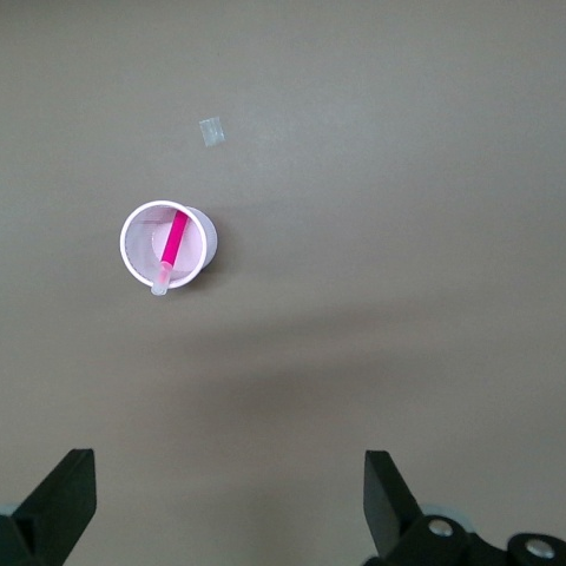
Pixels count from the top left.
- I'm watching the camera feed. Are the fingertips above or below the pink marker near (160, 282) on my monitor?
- below
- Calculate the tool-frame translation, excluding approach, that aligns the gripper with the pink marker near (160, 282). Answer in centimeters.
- left: 9.1 cm; up: 4.2 cm
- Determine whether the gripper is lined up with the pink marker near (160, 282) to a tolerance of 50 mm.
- no
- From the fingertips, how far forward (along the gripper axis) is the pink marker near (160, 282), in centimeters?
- around 30.4 cm
